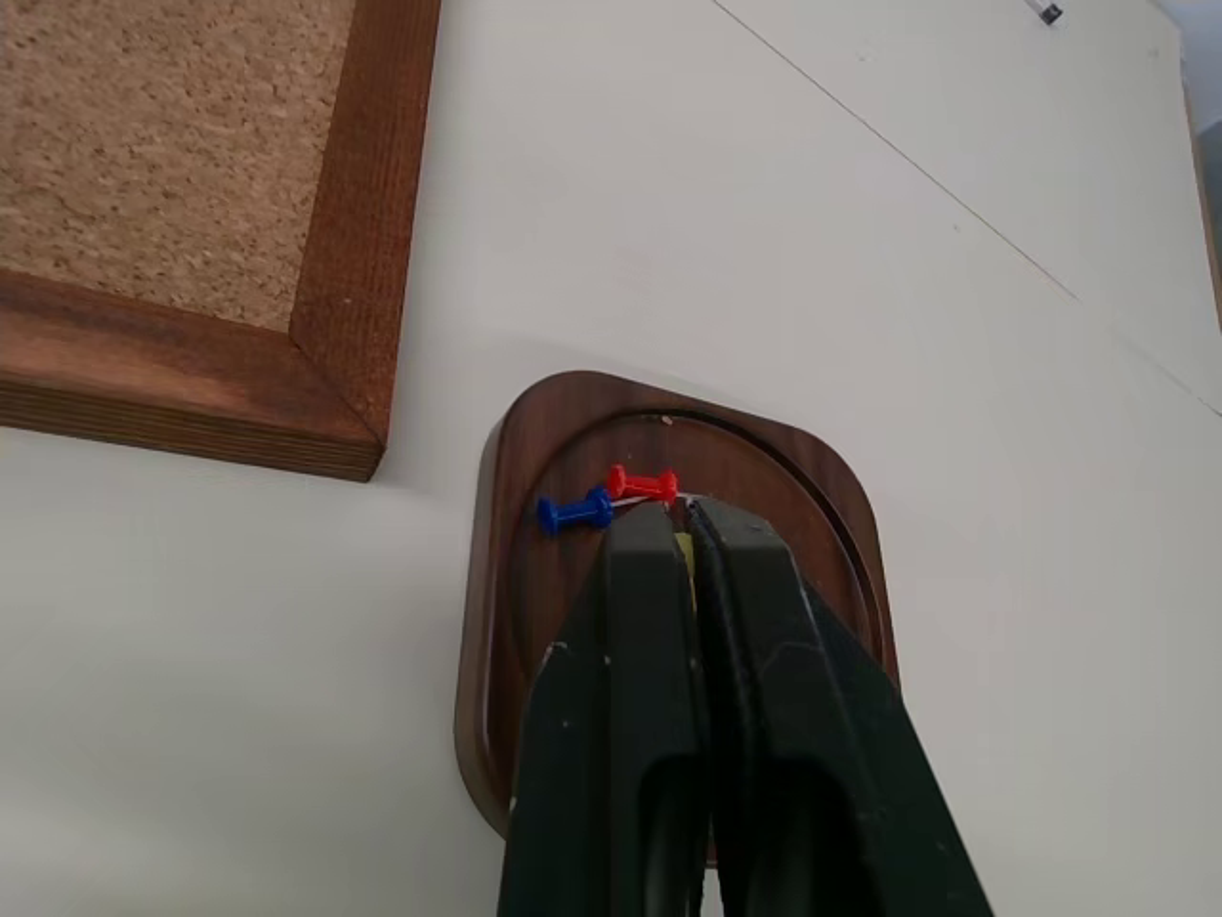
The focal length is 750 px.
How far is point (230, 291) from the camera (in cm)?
12.5
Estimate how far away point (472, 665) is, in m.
0.13
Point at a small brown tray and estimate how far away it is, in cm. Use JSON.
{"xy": [575, 425], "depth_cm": 14.8}
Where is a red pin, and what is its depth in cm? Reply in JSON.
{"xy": [617, 486], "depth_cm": 14.5}
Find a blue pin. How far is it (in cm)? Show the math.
Pixel: (548, 514)
Endpoints: (538, 520), (611, 505)
Size in the image = sqrt((611 - 538)^2 + (520 - 505)^2) = 75 px
Real size ≈ 1.4 cm
Distance = focal length * real size / size in the image = 750 * 1.4 / 75 = 14.0 cm
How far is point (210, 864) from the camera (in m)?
0.10
